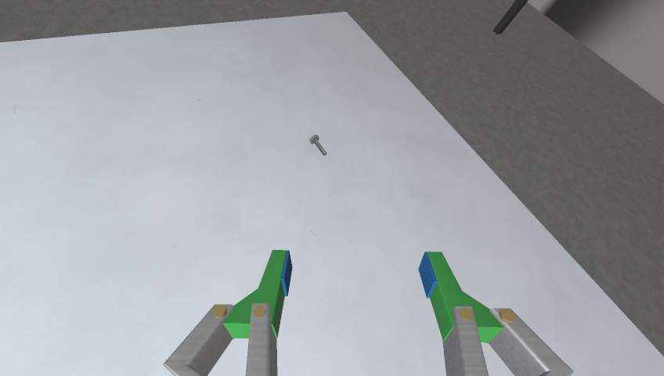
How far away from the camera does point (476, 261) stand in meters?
0.218

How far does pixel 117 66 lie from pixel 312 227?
236mm

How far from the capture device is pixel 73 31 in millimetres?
1401

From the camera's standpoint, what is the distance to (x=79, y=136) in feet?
0.629

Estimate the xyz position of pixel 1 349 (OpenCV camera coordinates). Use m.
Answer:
(-0.172, 0.084, 0.129)

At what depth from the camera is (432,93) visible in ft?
6.200

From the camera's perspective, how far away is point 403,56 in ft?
6.729

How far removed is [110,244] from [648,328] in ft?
7.454

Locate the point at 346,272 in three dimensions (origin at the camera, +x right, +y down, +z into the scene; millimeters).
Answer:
(11, 64, 188)

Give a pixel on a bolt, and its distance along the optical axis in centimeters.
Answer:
[317,143], 23.3 centimeters

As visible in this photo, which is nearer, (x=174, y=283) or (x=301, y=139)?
(x=174, y=283)

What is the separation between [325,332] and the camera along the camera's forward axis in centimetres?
16.6

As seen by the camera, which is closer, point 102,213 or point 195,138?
point 102,213

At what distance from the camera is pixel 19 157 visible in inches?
6.90

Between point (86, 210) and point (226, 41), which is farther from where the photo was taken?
point (226, 41)

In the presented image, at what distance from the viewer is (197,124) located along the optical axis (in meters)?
0.221

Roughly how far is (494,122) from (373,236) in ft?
7.017

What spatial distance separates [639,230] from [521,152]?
89.5 centimetres
